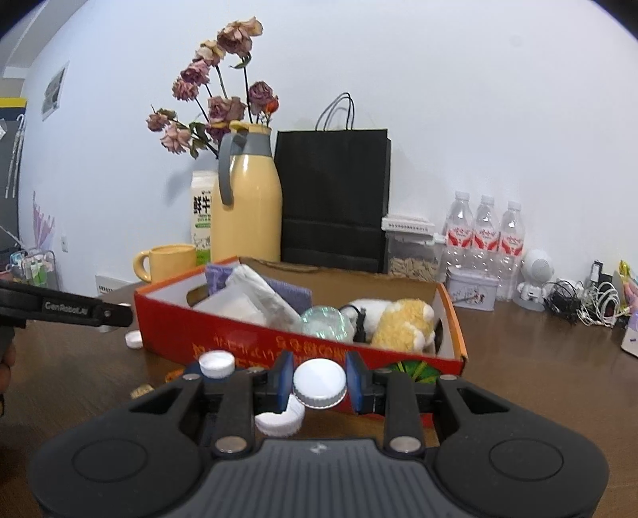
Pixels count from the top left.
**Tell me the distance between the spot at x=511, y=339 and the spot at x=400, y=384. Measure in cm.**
Around 40.9 centimetres.

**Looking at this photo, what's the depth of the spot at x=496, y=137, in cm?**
52.3 centimetres from the camera.

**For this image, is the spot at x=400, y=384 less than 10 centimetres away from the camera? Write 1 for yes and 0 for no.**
1

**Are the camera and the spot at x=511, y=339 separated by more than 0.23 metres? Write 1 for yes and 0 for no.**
1

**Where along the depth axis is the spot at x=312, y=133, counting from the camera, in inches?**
Somewhere near 22.2 inches.

